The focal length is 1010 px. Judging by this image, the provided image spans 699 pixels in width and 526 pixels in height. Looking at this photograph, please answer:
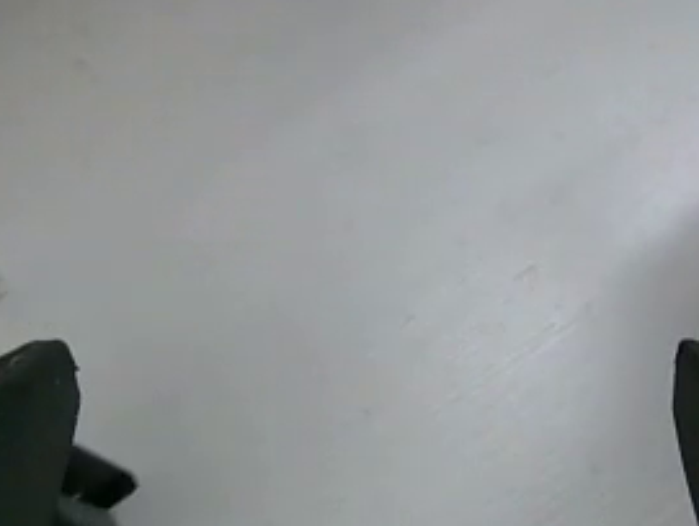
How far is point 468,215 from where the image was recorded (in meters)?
0.441

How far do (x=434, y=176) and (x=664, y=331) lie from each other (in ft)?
0.393

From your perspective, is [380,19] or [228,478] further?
[380,19]

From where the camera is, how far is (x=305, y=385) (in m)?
0.422

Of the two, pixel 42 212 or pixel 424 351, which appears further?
pixel 42 212

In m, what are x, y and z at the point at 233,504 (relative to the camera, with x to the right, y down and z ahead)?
(-0.046, 0.096, 0.408)

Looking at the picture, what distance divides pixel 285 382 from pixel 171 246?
0.268 feet

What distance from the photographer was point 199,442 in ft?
1.372

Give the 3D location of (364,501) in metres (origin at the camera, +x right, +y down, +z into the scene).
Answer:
(0.006, 0.095, 0.402)

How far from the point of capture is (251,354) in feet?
1.407

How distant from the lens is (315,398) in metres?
0.420

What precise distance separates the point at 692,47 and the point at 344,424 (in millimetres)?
236

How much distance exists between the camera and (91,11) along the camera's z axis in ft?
1.640

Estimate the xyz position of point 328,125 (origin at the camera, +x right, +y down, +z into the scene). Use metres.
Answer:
(-0.009, -0.063, 0.464)

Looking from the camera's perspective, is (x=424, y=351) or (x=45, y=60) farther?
(x=45, y=60)

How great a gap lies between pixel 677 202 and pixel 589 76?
0.239 feet

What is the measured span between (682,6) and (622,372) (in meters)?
0.182

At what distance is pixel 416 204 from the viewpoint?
44.6cm

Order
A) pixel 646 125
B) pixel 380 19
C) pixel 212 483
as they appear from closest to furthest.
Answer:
pixel 212 483, pixel 646 125, pixel 380 19

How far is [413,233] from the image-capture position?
1.446ft

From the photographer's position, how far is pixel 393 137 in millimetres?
458

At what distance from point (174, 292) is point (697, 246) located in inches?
8.92

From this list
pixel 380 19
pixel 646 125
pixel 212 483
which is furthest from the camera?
pixel 380 19
